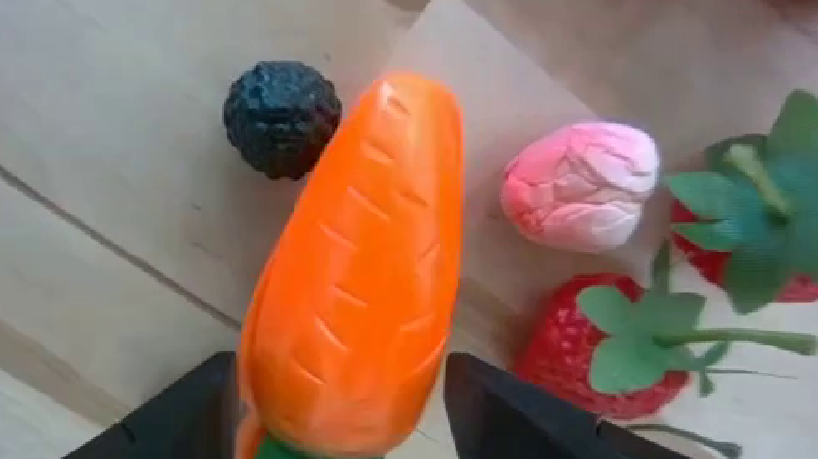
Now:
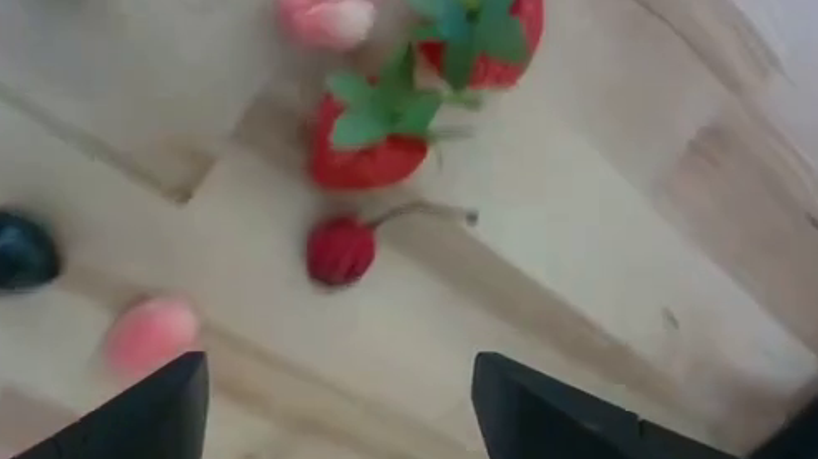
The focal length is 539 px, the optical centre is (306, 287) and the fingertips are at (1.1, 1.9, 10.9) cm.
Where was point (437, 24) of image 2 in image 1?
[717, 223]
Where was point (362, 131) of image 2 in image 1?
[627, 373]
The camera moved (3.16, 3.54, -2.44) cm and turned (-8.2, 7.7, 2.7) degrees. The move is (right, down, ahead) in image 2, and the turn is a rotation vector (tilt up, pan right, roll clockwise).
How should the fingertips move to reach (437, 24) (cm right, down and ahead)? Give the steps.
Same point in image 1: (717, 223)
Lens distortion: small
With the camera's turn undone = (717, 223) rotated by (8.2, -7.7, -2.7) degrees = (617, 135)
Disparity in x = 617 - 437 = 180 px
Pixels from centre = 617 - 306 = 311 px
Depth = (focal length × move right - pixels from centre × move ahead) / disparity = (539 × 3.16 - 311 × (-2.44)) / 180 = (1703.24 - (-758.84)) / 180 = 2462.08 / 180 = 13.7 cm
Right of the camera = (x - centre x) × depth / focal length = (437 - 306) × 13.7 / 539 = 3.3 cm
Down from the camera = (y - centre y) × depth / focal length = (24 - 287) × 13.7 / 539 = -6.7 cm
From the fingertips = (right, down, depth) - fingertips = (3.3, -6.7, 13.7) - (1.1, 1.9, 10.9) = (2.2, -8.6, 2.8) cm
Between the fingers? no
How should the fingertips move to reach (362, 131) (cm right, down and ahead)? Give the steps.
Same point in image 1: (627, 373)
Lens distortion: small
With the camera's turn undone = (627, 373) rotated by (8.2, -7.7, -2.7) degrees = (535, 280)
Disparity in x = 535 - 362 = 173 px
Pixels from centre = 535 - 306 = 229 px
Depth = (focal length × move right - pixels from centre × move ahead) / disparity = (539 × 3.16 - 229 × (-2.44)) / 173 = (1703.24 - (-558.76)) / 173 = 2262 / 173 = 13.1 cm
Right of the camera = (x - centre x) × depth / focal length = (362 - 306) × 13.1 / 539 = 1.4 cm
Down from the camera = (y - centre y) × depth / focal length = (131 - 287) × 13.1 / 539 = -3.8 cm
From the fingertips = (right, down, depth) - fingertips = (1.4, -3.8, 13.1) - (1.1, 1.9, 10.9) = (0.3, -5.7, 2.2) cm
Between the fingers? no
